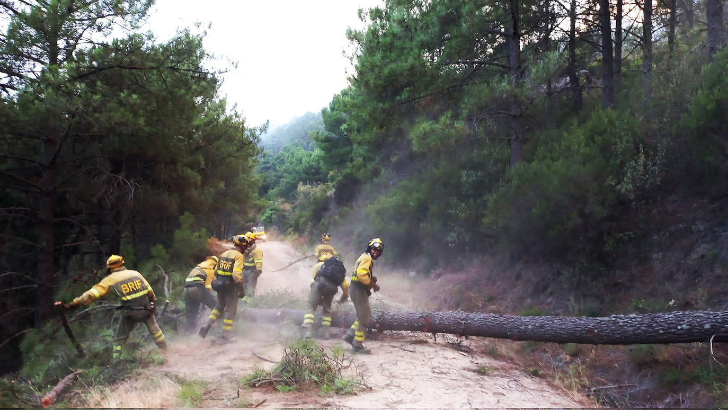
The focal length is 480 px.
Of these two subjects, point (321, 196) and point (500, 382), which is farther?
point (321, 196)

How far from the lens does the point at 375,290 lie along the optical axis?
8234 mm

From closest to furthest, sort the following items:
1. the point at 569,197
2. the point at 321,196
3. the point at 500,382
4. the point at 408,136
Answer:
the point at 500,382, the point at 569,197, the point at 408,136, the point at 321,196

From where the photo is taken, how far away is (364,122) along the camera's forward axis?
52.0ft

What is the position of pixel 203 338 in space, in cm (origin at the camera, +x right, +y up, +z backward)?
(-304, -253, -906)

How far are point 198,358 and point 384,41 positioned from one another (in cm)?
1053

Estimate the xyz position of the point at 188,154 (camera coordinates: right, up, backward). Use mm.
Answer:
(-4967, 1416, -13500)

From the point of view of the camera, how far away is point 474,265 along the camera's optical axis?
607 inches

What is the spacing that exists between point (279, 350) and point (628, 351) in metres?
6.15

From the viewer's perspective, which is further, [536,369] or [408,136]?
[408,136]

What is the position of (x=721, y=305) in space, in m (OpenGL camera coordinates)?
(6.20, -1.75, -8.28)

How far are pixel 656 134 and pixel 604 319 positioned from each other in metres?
5.80

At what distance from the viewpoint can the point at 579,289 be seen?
36.4 feet

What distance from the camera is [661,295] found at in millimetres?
9438

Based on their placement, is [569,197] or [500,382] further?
[569,197]

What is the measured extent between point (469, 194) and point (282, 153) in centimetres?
6491

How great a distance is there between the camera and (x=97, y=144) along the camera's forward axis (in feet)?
38.9

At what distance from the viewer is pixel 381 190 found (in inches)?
1011

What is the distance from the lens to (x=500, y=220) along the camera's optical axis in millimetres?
13055

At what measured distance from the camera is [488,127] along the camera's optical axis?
16594mm

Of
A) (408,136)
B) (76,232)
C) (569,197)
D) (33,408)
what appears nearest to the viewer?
(33,408)

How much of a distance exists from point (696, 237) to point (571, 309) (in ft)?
9.68

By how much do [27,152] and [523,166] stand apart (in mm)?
12600
